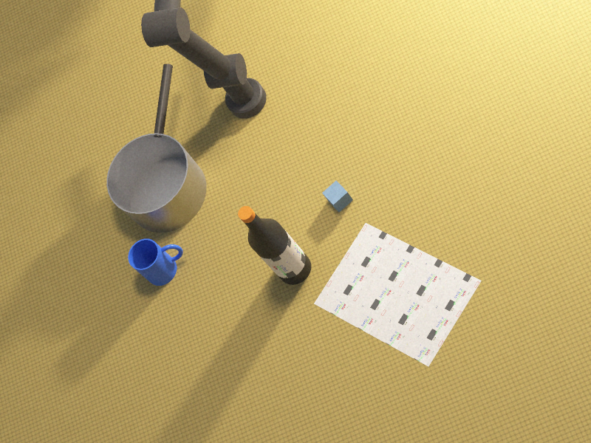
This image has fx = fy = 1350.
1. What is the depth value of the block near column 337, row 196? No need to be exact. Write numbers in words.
two hundred ninety-two centimetres
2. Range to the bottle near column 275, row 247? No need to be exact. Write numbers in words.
two hundred seventy-five centimetres
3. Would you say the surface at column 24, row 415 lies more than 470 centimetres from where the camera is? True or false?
false
